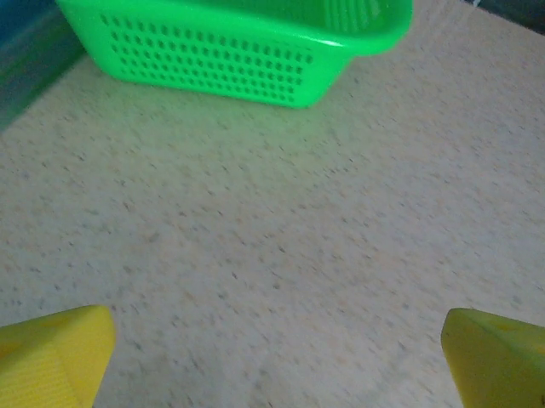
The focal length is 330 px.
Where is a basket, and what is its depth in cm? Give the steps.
Position in the image: (269, 51)
Opposite edges: (88, 53), (378, 53)
Size in the image = 378 - 88 = 290 px
Real size ≈ 20.2 cm
Distance = focal length × real size / size in the image = 330 × 20.2 / 290 = 23.0 cm
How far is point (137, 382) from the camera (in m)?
0.177
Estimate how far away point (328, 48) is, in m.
0.199
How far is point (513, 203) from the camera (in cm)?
29.2
